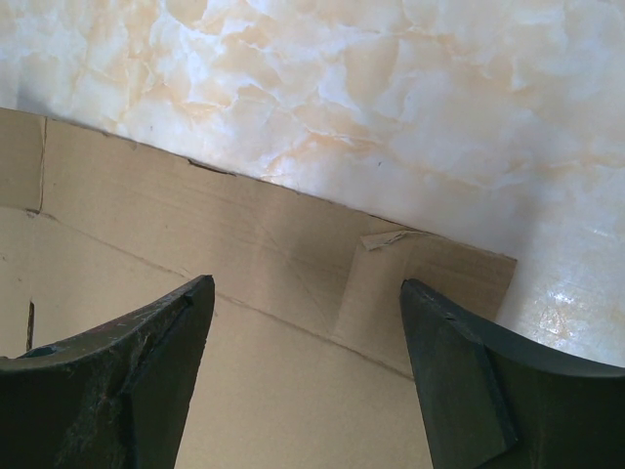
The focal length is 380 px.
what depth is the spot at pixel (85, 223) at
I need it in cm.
22.2 centimetres
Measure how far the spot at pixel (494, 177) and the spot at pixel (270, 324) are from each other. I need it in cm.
11.6 centimetres
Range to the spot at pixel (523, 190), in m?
0.134 metres
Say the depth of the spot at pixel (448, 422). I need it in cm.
10.0 centimetres
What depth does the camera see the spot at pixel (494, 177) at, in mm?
137 millimetres
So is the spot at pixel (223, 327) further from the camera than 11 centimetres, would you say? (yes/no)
yes
